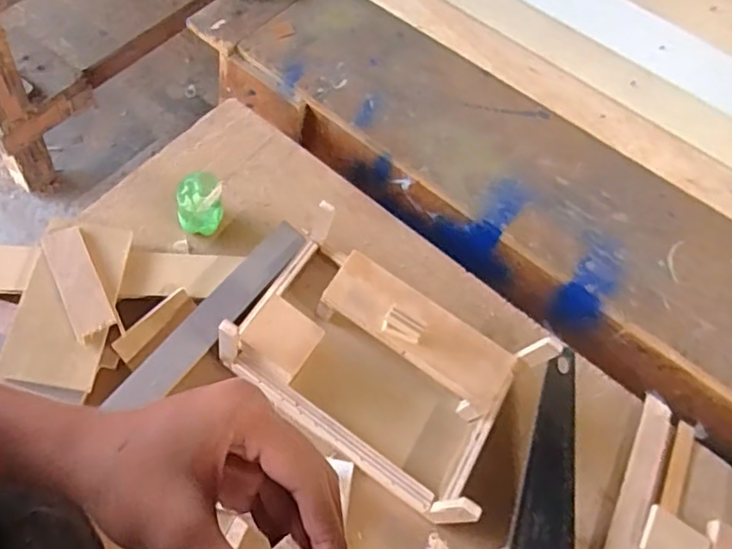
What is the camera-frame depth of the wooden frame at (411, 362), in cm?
66.4
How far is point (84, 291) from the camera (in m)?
0.68
